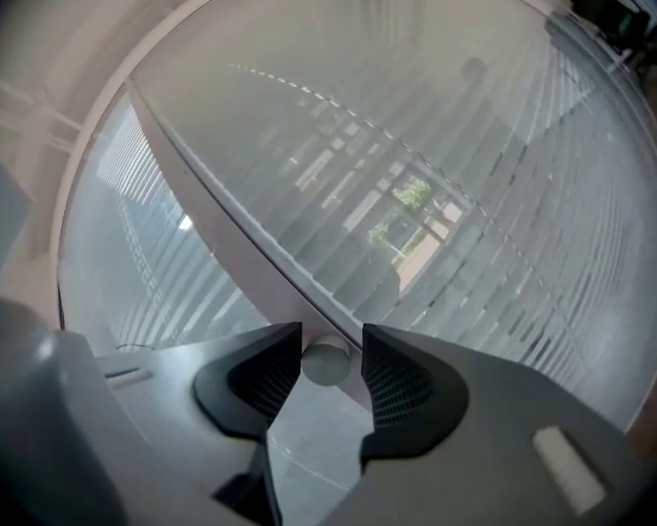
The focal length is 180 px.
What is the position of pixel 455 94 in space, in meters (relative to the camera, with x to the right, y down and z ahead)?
(0.115, -0.148, 0.097)

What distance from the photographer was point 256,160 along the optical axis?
0.12m

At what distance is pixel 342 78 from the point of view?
0.11 metres

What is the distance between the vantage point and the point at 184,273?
159 mm

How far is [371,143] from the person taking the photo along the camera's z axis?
0.384 feet

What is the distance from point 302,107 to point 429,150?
0.366ft

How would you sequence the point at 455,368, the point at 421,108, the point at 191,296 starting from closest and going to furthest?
the point at 455,368
the point at 421,108
the point at 191,296

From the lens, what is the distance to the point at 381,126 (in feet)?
0.37

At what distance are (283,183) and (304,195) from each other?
2.0cm

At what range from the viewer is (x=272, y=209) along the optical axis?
127 mm

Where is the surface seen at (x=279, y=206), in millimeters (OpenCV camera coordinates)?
(-37, -42, 126)

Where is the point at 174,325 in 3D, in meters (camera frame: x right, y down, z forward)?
(-0.174, 0.075, 0.163)

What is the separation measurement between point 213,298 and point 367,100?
0.743ft

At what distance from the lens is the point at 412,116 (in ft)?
0.35

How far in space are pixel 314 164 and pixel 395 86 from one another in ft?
0.34

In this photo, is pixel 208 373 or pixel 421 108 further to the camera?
pixel 421 108

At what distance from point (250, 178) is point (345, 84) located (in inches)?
4.65

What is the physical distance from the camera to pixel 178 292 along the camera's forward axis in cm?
16.1

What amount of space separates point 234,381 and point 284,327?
3.9 centimetres

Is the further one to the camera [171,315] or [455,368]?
[171,315]

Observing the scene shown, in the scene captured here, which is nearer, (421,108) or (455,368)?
(455,368)

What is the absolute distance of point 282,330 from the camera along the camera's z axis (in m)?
0.09

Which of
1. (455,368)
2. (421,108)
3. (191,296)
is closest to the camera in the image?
(455,368)
